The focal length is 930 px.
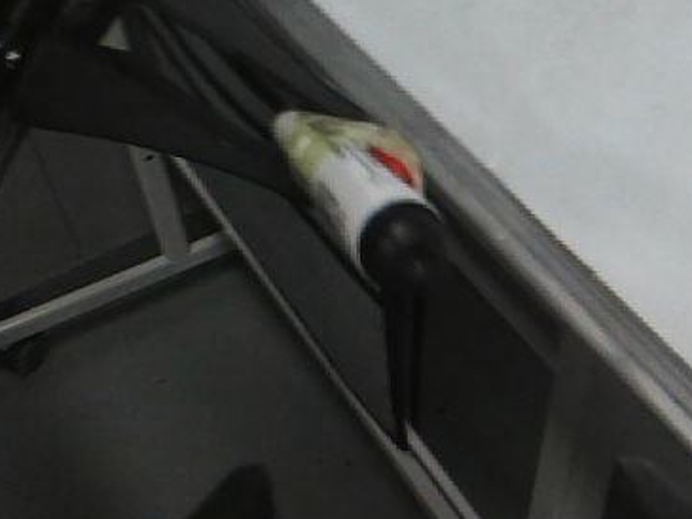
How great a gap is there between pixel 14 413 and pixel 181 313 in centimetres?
25.8

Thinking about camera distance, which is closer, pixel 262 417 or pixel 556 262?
pixel 556 262

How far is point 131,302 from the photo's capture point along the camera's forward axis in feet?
4.703

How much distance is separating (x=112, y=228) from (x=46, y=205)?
10.3 centimetres

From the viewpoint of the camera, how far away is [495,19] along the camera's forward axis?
0.354m

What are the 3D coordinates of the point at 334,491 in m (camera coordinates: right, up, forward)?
(-0.014, -0.299, 1.200)

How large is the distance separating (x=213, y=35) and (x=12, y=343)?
1.230m

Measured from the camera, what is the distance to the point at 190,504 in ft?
3.987

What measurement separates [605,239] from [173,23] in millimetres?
159

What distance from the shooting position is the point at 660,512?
0.303 ft

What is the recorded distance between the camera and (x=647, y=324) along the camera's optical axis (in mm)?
287

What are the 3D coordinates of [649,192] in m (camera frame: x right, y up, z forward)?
(0.100, 0.022, 0.298)

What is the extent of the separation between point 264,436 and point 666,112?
3.381ft

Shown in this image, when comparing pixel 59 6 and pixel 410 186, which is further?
pixel 59 6

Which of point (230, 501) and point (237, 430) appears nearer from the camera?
point (230, 501)

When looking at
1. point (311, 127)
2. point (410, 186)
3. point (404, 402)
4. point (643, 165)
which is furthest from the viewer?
point (404, 402)

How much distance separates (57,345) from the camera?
139.3cm

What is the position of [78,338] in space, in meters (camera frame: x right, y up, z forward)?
(-0.383, -0.115, 1.400)

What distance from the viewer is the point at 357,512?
3.856 feet

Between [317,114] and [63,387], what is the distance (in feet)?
3.971

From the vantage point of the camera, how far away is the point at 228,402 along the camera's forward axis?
4.287 feet

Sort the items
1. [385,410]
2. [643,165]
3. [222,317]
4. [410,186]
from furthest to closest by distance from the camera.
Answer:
[222,317] > [385,410] > [643,165] > [410,186]

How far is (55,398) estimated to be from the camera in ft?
4.389
